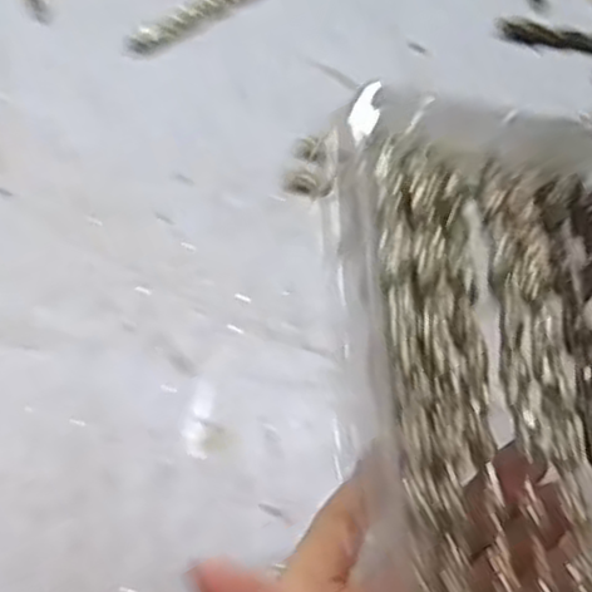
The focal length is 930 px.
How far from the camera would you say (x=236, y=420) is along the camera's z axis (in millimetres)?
412

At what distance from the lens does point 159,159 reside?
0.500 meters

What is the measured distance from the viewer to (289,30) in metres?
0.557

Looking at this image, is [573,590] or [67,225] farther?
[67,225]

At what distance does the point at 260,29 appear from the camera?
55.7 centimetres

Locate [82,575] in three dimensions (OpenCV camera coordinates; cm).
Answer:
(-8.4, 11.0, 37.4)

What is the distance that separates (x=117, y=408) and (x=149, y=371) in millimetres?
22

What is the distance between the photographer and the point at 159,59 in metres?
0.537

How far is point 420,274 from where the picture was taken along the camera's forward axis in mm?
271

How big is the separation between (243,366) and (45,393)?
8.7 cm

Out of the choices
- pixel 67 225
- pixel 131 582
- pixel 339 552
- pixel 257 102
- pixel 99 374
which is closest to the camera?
pixel 339 552

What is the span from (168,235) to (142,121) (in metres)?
0.081

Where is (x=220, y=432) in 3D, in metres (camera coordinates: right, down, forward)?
(-0.033, 0.059, 0.410)

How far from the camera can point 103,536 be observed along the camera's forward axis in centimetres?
38.3

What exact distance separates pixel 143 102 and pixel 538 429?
329 millimetres

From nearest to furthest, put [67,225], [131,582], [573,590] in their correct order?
1. [573,590]
2. [131,582]
3. [67,225]

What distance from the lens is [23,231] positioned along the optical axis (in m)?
0.469

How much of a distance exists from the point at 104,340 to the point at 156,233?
0.210 feet

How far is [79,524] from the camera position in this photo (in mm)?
386

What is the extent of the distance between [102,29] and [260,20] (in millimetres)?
91

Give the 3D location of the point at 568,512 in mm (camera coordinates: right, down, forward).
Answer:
(78, 62, 261)

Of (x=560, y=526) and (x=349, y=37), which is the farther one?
(x=349, y=37)

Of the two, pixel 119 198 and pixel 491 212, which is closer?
pixel 491 212
